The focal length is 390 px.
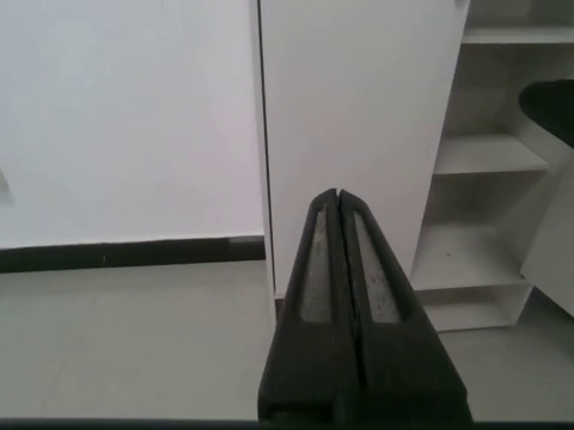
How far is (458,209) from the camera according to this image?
0.754 metres

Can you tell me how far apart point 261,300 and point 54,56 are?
1.724 ft

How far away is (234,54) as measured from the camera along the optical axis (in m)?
0.617

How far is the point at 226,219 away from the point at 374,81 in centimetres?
43.3

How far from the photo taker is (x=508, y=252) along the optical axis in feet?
2.199

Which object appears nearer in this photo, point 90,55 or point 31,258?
point 90,55

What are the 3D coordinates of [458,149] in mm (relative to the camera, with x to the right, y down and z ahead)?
(276, -105, 608)

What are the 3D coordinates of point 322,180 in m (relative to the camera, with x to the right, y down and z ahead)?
(0.044, -0.043, 0.491)

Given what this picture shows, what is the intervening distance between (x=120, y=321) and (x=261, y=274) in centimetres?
26.9

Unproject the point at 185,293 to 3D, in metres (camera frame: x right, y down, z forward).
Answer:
(-0.194, 0.151, 0.746)

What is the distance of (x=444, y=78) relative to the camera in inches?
16.97

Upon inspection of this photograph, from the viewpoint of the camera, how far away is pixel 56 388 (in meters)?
0.610

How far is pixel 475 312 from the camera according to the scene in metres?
0.722

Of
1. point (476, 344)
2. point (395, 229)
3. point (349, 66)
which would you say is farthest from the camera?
point (476, 344)

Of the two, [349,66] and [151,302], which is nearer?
[349,66]

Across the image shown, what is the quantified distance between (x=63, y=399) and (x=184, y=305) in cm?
23.1

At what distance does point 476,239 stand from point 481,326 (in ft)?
0.546

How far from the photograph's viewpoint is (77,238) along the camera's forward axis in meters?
0.762

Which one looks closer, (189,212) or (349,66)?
(349,66)

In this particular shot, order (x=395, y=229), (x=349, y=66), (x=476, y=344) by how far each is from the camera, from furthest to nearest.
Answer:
(x=476, y=344)
(x=395, y=229)
(x=349, y=66)

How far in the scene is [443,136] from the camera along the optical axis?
654 mm

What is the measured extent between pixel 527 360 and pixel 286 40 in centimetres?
66.5

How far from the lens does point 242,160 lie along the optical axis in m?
0.707
